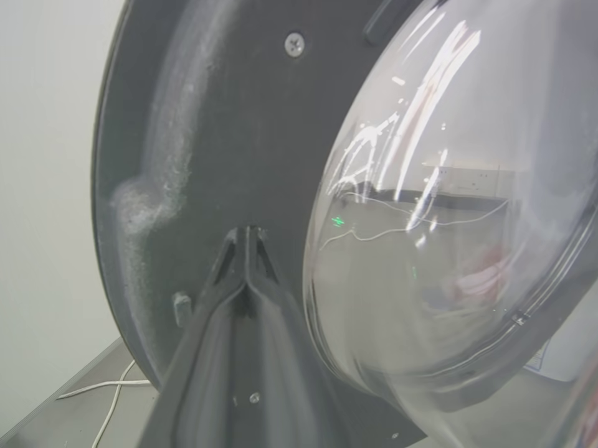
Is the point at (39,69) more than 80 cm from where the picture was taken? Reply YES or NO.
NO

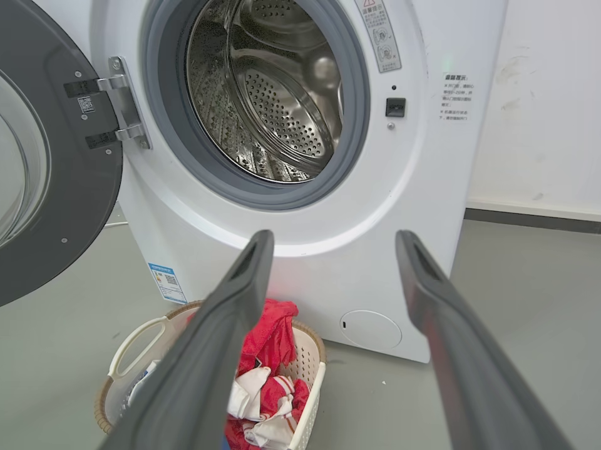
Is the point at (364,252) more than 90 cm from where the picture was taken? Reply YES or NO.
NO

